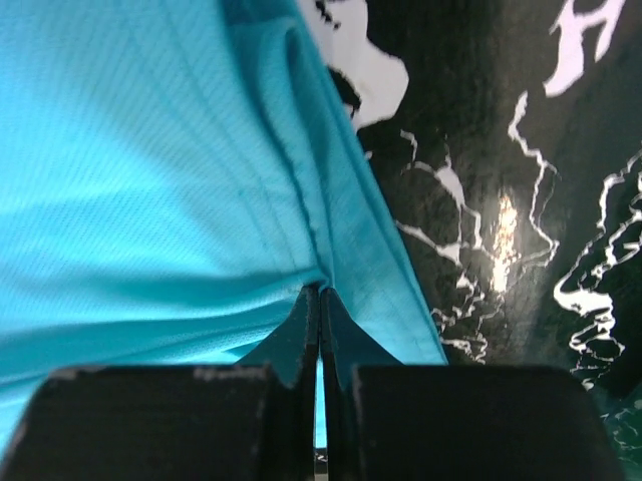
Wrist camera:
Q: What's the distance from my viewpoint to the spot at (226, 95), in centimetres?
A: 9.7 centimeters
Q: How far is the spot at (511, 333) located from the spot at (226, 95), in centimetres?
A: 16.2 centimeters
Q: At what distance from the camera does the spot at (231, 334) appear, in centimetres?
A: 16.4 centimeters
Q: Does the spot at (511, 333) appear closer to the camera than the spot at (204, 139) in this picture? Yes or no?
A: No
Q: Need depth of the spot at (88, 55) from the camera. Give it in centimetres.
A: 8.9 centimeters
